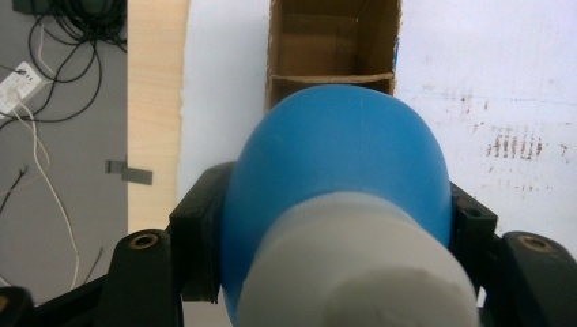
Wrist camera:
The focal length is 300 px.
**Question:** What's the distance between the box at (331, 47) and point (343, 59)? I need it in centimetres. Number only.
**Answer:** 2.2

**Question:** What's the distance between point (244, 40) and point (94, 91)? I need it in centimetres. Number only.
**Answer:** 95.0

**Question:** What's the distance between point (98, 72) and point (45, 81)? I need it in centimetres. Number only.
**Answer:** 20.7

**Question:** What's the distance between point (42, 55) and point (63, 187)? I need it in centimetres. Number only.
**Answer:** 49.1

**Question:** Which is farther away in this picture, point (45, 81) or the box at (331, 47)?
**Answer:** point (45, 81)

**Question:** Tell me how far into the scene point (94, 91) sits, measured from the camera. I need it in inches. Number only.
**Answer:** 42.4

